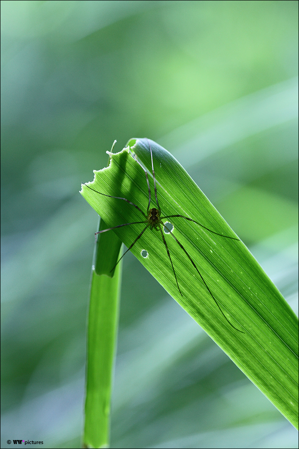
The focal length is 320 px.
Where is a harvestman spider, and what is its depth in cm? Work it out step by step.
Location: (157, 225)
Endpoints: (87, 184), (244, 332)
Apparent size = sqrt((244 - 87)^2 + (332 - 184)^2) = 216 px
Physical size: about 5.3 cm
Depth = focal length * physical size / apparent size = 320 * 5.3 / 216 = 7.9 cm
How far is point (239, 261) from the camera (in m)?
0.067
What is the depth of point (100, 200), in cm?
7.1
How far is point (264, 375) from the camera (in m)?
0.069
